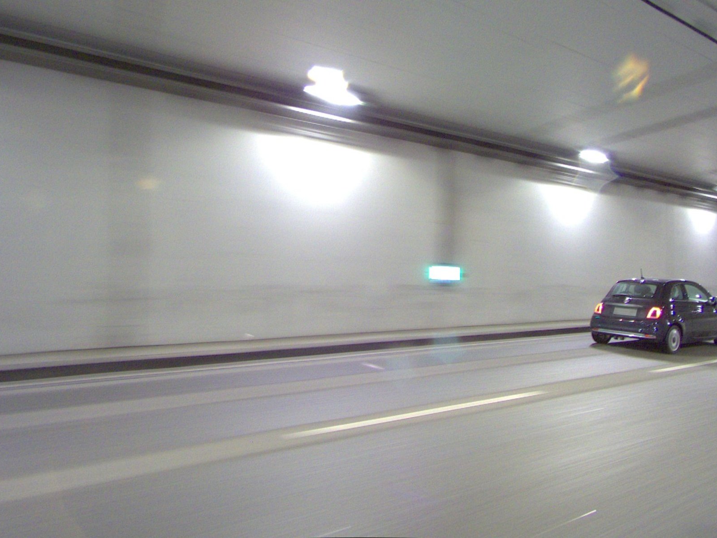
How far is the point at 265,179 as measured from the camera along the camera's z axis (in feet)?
29.2

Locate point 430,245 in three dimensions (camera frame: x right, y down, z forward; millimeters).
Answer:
(1794, -576, 10989)

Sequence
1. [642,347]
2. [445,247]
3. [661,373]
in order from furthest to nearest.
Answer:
[445,247], [642,347], [661,373]

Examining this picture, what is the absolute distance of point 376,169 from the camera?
1017 cm

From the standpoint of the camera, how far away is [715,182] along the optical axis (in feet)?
55.7

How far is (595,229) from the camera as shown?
14.4 m

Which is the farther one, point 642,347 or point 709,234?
point 709,234

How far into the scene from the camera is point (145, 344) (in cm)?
721

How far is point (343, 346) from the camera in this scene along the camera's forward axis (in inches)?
317

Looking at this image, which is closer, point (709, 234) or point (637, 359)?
point (637, 359)

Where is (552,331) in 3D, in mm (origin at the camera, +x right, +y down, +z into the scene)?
(4623, 1444, 10455)

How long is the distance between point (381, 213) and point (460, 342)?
3.36 meters

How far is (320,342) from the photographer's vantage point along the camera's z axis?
8.03 metres

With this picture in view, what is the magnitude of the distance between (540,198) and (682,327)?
525cm

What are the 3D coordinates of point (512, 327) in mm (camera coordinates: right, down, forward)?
(3728, 1350, 10606)

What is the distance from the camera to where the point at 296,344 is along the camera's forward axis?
25.7 feet

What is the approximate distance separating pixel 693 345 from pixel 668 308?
3.72 ft

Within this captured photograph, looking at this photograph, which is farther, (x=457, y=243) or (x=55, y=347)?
(x=457, y=243)

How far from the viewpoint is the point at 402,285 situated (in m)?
10.6

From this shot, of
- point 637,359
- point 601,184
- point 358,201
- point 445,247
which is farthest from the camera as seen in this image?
point 601,184

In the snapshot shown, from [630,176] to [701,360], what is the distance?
922 cm

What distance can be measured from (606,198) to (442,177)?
7.15m

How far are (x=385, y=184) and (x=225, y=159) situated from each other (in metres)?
3.65
